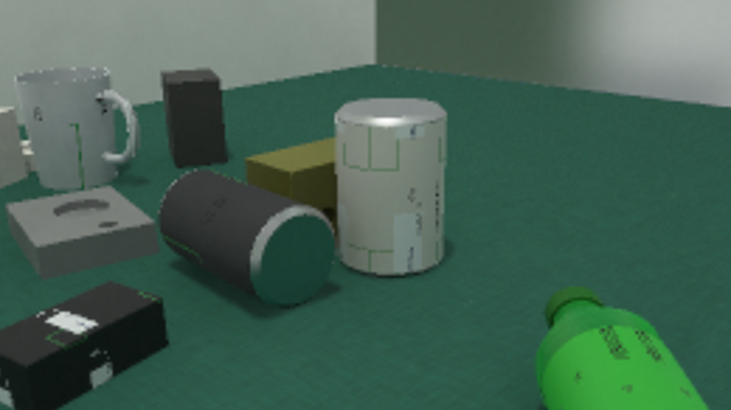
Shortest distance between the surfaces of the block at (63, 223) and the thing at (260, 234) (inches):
1.0 in
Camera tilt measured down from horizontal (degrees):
19°
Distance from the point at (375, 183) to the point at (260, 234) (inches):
3.5 in
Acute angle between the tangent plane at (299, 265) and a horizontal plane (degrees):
90°
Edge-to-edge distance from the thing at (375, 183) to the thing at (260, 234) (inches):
1.0 in
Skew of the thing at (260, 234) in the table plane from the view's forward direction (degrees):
42°
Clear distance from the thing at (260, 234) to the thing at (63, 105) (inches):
7.4 in
